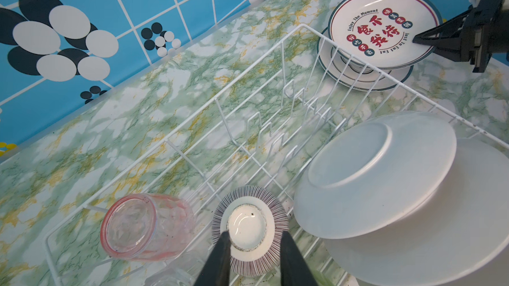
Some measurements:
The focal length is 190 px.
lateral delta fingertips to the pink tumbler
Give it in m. left: 0.115
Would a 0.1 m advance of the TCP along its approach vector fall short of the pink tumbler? no
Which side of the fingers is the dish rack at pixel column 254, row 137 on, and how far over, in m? right: 0.005
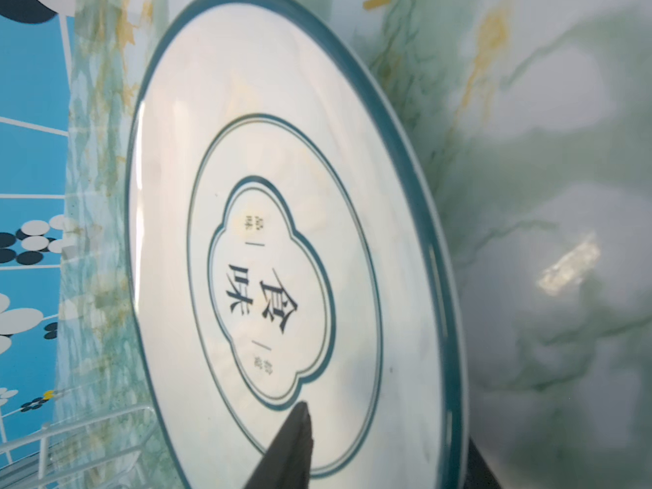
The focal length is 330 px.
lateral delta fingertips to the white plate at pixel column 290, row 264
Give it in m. left: 0.027
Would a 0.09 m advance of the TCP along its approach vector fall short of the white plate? no
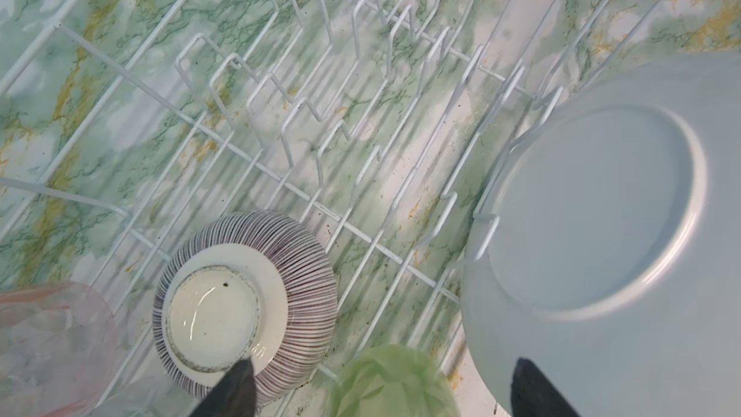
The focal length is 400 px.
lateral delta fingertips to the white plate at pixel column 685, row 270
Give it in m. right: 0.113
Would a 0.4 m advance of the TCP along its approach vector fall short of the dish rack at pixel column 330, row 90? no
